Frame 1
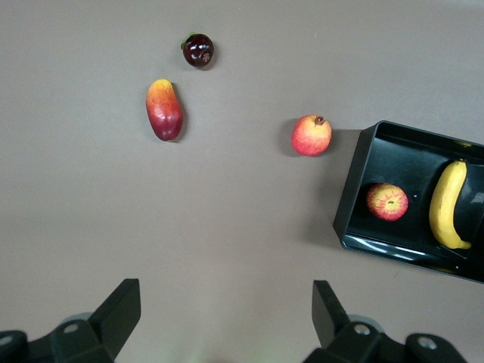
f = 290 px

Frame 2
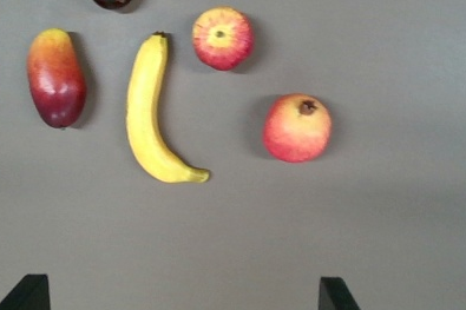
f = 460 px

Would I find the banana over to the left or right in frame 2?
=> left
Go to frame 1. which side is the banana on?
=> right
